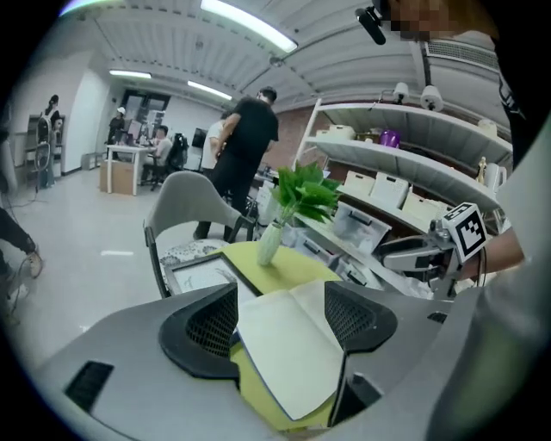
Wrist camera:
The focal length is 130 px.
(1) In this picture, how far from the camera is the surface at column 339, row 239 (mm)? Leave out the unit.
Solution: 1023
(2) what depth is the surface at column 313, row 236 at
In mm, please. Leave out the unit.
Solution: 1256
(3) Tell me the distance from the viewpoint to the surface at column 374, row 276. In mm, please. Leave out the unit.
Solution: 816
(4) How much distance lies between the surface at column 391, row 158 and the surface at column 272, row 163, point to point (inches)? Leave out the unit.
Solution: 97.5
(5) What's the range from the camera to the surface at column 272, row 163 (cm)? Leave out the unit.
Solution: 288.7
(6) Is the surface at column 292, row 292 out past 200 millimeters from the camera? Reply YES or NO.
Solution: YES.
